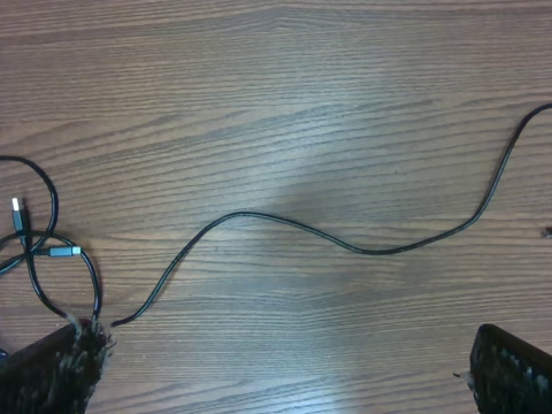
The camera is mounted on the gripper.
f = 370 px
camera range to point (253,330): 392 millimetres
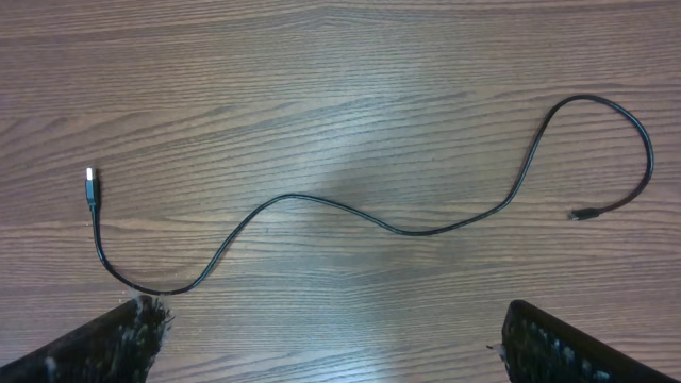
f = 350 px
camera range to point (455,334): 388 millimetres
